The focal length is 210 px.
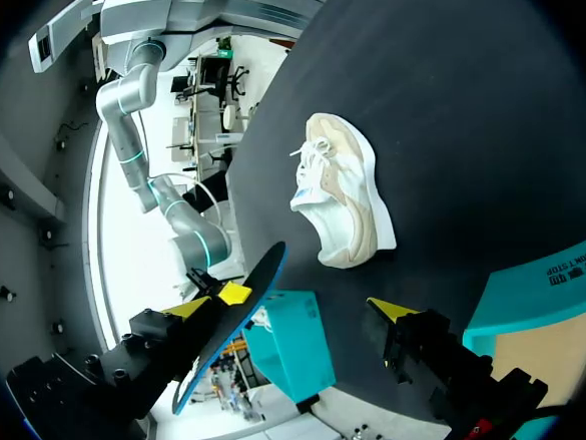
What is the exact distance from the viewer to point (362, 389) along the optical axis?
382 millimetres

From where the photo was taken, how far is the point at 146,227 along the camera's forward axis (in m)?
2.721

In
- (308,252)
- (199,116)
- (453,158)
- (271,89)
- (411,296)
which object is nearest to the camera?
(453,158)

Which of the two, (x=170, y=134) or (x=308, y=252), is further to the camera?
(x=170, y=134)

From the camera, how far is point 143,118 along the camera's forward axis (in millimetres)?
3067

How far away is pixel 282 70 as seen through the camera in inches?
20.73

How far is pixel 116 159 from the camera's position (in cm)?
265.9

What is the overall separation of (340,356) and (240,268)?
3004mm

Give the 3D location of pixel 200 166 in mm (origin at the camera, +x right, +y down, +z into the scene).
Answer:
(-1371, -795, 2880)

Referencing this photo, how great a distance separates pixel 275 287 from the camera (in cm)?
73.9

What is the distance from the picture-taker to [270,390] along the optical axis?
216.4 centimetres

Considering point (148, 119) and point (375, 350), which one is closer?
point (375, 350)

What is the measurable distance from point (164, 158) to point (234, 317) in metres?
3.866

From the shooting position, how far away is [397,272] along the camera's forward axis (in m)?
0.312

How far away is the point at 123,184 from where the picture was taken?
2.656m

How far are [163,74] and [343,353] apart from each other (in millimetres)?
5834

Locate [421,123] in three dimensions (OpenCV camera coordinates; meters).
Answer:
(0.184, -0.138, 0.241)

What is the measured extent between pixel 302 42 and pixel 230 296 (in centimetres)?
61.5

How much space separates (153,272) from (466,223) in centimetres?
340.7

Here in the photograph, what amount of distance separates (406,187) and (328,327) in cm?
39.4

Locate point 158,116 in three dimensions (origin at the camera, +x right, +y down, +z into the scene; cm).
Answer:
(-267.5, -207.7, 324.4)

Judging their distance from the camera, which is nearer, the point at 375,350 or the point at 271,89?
the point at 375,350

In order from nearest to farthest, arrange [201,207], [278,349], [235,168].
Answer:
[278,349]
[235,168]
[201,207]
